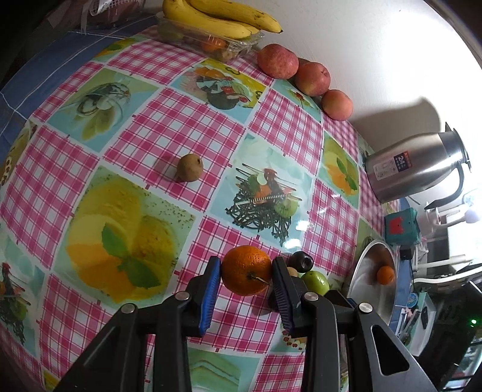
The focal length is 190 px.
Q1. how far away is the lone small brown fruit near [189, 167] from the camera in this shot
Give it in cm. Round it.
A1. It's 16 centimeters away.

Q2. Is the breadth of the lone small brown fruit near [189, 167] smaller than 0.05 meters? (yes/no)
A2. Yes.

